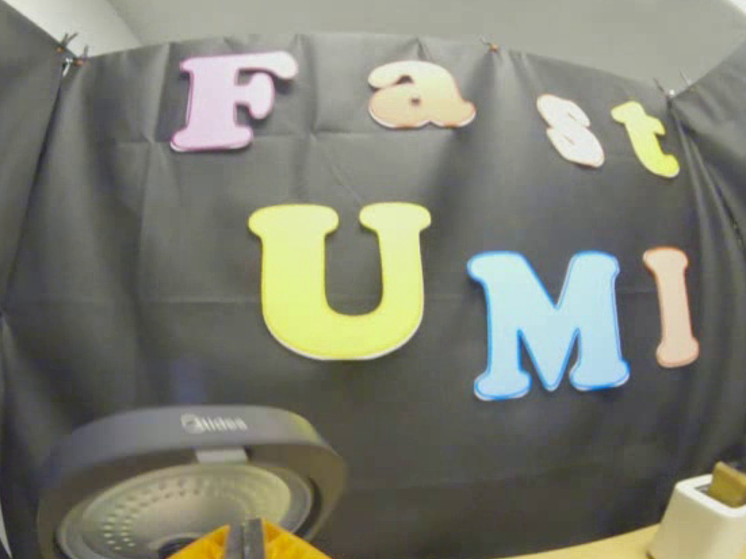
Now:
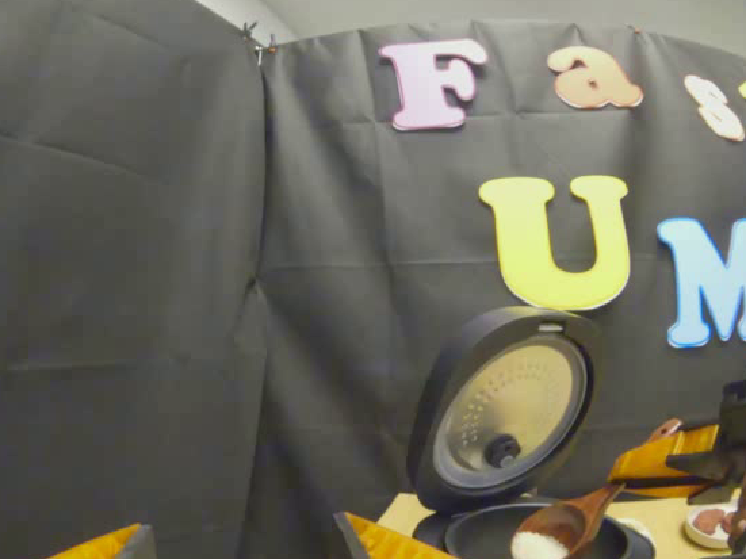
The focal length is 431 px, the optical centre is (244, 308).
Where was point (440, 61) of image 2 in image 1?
[243, 76]
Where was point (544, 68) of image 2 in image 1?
[363, 84]
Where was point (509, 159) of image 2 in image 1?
[293, 184]
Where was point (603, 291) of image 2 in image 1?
[386, 338]
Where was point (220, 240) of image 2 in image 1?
out of view
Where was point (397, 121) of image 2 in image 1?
[176, 140]
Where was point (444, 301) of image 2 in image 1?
[193, 345]
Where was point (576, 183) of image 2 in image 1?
[367, 212]
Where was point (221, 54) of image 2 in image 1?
[20, 67]
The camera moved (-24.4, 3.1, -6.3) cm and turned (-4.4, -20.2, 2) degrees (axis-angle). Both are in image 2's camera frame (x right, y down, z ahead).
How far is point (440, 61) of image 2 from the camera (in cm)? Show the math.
Match in image 1: (243, 76)
Lens distortion: too large to triangulate
Depth by eye ≈ 92.0 cm
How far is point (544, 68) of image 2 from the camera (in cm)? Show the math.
Match in image 1: (363, 84)
Lens distortion: too large to triangulate
Depth by eye ≈ 77.2 cm
